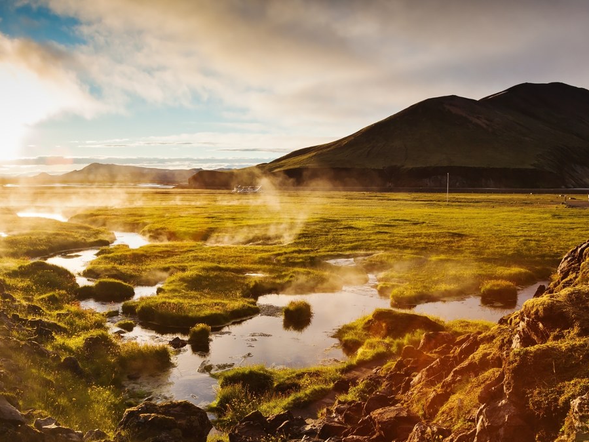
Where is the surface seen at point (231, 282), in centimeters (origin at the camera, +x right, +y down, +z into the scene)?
(-625, 611, 4344)

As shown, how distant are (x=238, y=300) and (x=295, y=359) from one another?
12449 mm

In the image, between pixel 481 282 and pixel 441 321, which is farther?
pixel 481 282

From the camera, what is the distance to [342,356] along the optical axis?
2705cm

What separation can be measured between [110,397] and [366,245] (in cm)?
4599

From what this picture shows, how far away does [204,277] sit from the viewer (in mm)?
44215

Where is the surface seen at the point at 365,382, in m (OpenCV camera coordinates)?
(3.27, 7.47, 20.21)

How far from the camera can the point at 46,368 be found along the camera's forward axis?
2097 cm

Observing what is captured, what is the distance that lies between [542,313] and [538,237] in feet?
186

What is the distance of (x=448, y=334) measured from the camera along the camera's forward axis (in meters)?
21.6

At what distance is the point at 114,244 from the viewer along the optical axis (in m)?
70.0

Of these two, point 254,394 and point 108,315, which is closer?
point 254,394

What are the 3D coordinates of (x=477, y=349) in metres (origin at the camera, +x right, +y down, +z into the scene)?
(6.64, 4.66, 15.83)

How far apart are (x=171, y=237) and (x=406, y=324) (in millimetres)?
54743

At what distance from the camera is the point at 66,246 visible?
212 feet

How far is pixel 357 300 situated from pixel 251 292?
9.95 meters

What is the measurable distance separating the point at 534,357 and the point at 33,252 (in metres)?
62.2

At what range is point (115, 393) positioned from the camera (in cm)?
2139

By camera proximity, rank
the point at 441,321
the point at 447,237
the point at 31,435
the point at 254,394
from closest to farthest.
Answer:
1. the point at 31,435
2. the point at 254,394
3. the point at 441,321
4. the point at 447,237

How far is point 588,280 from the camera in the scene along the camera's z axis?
49.7 ft

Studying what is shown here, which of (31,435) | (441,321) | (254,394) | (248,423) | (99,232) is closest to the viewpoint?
(31,435)

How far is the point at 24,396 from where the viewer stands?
687 inches

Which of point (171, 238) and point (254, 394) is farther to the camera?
point (171, 238)
